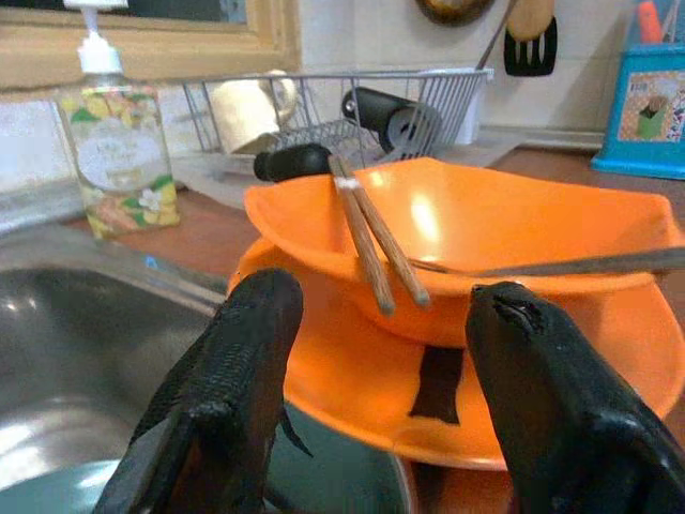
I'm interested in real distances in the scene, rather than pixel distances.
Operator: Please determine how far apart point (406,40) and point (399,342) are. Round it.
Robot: 71 cm
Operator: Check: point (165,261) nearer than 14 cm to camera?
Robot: no
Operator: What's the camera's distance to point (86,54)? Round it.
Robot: 34 cm
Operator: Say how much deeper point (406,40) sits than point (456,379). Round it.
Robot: 59 cm
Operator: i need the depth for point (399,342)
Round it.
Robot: 20 cm
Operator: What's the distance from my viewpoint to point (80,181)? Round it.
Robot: 35 cm
